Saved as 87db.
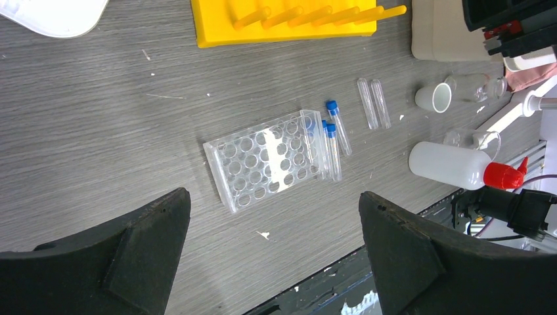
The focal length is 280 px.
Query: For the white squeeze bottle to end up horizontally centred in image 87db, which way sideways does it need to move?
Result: Left
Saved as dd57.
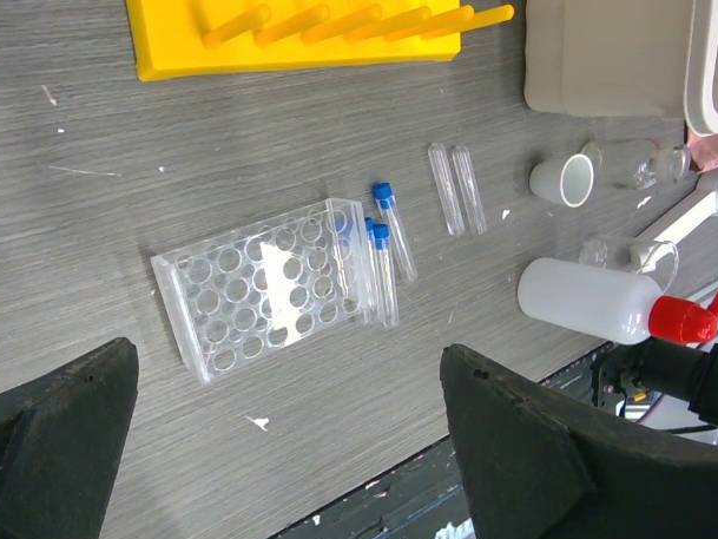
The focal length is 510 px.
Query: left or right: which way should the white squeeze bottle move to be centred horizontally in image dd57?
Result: Left
